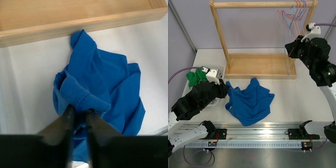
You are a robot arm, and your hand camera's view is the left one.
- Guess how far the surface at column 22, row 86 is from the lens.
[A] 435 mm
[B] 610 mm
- A
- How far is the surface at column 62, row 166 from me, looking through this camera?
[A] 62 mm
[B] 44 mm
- A
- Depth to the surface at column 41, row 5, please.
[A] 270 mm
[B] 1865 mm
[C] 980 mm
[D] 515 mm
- D
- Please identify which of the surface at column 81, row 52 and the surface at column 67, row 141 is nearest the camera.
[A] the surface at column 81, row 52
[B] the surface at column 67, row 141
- B
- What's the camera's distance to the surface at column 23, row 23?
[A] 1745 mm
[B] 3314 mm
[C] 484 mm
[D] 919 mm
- C
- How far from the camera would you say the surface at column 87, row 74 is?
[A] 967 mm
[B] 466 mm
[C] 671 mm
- B
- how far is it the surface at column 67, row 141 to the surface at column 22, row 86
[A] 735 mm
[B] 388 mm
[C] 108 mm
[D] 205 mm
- B
